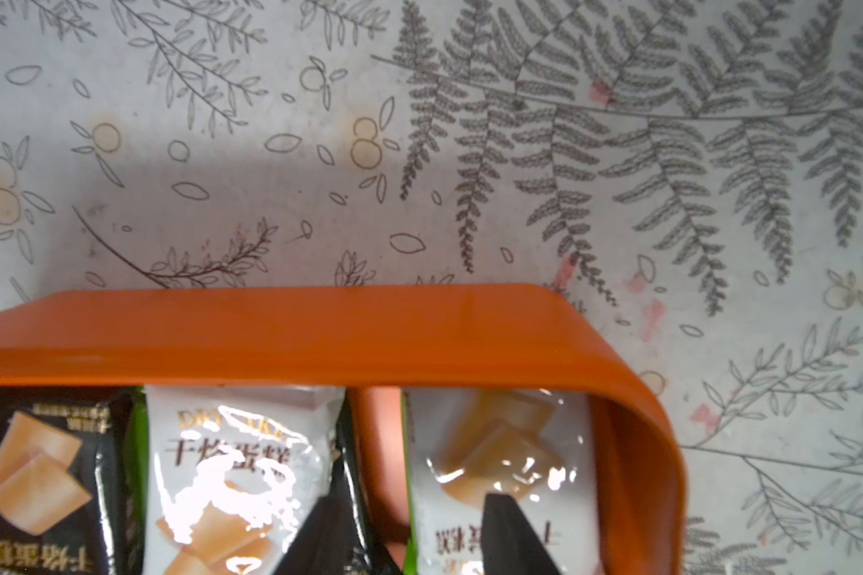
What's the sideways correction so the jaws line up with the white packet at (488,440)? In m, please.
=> right by 0.017 m
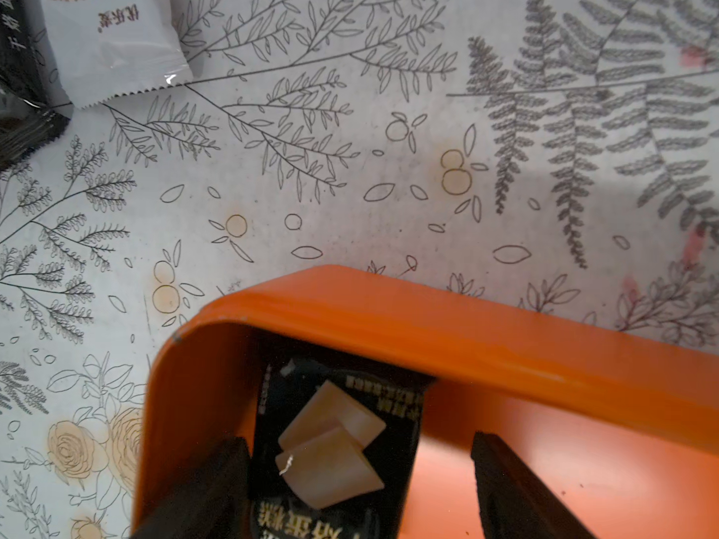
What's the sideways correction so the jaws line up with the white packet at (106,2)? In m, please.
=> left by 0.083 m
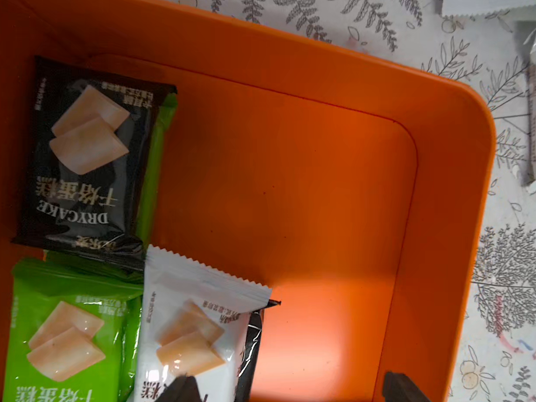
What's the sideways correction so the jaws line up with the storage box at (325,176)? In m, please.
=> right by 0.021 m
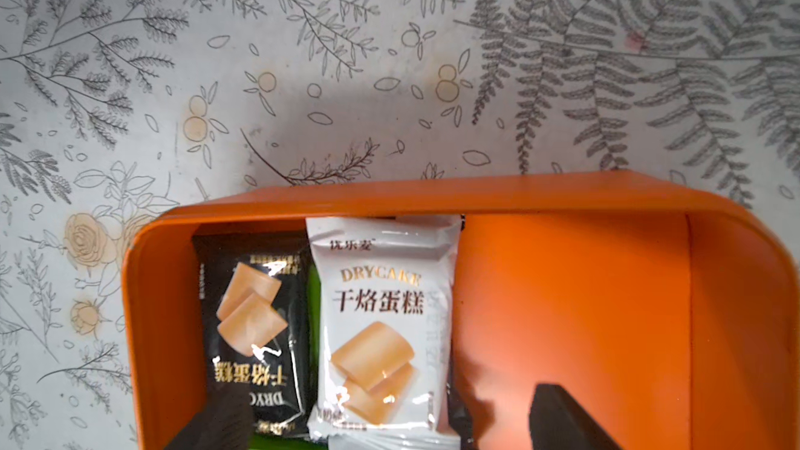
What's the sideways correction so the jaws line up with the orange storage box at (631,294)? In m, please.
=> right by 0.086 m
